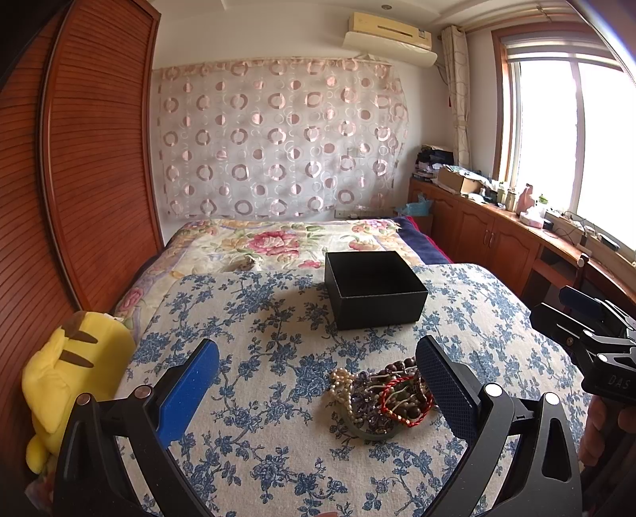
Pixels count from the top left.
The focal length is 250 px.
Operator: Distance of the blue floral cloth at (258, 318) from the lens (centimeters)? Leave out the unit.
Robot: 34.4
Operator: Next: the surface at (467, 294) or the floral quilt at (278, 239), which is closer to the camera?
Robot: surface at (467, 294)
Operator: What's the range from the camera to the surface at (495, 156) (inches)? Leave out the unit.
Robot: 58.0
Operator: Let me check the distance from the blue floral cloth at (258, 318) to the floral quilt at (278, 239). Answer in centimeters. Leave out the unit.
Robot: 99.0
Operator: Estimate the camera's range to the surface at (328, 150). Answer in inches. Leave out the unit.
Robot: 77.1
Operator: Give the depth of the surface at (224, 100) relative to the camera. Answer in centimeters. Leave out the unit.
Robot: 157.5
